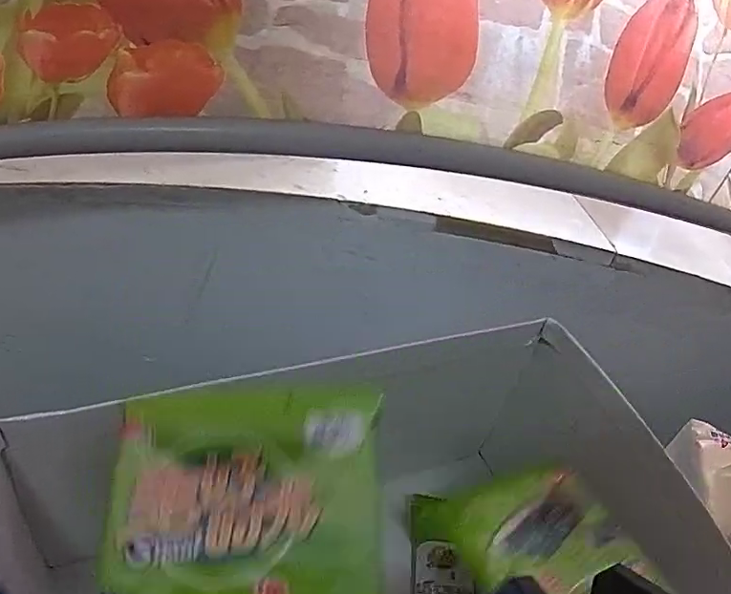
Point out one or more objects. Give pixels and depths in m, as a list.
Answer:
- white box (32,507): 0.215 m

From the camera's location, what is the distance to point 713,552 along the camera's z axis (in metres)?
0.225

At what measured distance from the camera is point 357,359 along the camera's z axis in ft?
0.851

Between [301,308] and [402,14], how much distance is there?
8.13 inches

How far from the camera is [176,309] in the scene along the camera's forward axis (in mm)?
383

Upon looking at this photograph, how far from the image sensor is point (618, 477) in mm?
280

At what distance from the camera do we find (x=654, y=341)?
45.4 centimetres

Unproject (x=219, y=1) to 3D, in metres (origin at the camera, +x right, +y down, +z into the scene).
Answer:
(-0.061, -0.143, 0.249)

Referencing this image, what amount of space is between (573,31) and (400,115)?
0.369 feet

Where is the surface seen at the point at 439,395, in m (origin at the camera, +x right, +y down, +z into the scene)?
(0.039, 0.051, 0.306)

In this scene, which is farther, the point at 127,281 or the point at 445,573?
the point at 127,281

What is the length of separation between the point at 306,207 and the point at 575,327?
0.224 metres

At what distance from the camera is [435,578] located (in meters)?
0.287

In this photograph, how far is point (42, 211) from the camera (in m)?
0.324

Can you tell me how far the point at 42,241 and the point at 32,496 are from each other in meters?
0.187

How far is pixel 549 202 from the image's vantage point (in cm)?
43.3

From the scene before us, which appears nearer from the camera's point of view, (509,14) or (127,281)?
(509,14)

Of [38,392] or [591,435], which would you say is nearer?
[591,435]
